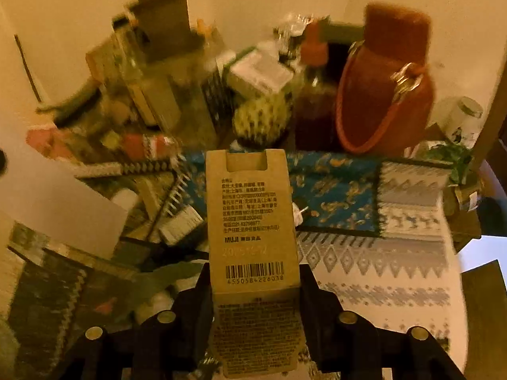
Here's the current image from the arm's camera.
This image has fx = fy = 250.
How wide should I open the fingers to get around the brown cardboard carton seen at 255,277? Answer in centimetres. Maybe 3.8 cm.
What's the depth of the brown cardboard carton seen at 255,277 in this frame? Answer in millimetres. It's about 101 mm away.
